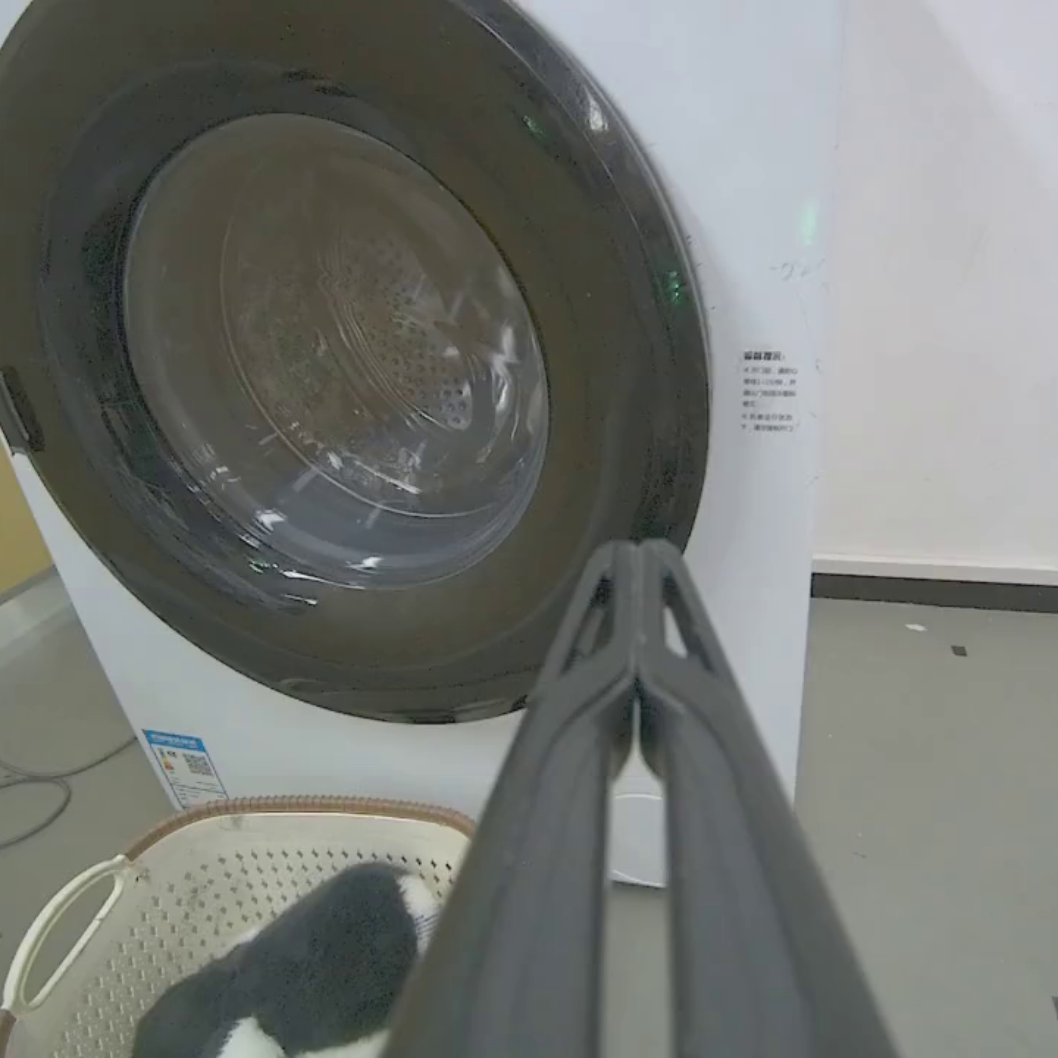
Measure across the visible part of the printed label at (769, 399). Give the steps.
Physical size ≈ 4.7 cm
Edges: (769, 350), (769, 432)
Apparent size = 432 − 350 = 82 px
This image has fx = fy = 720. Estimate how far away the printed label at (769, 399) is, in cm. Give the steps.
Distance from the camera = focal length × physical size ÷ apparent size = 720 × 4.7 ÷ 82 = 41.3 cm
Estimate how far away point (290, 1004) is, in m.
0.478
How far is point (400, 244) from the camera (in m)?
0.451
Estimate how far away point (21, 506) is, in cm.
112.8
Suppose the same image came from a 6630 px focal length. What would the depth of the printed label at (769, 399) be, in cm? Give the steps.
Distance from the camera = focal length × physical size ÷ apparent size = 6630 × 4.7 ÷ 82 = 380.0 cm
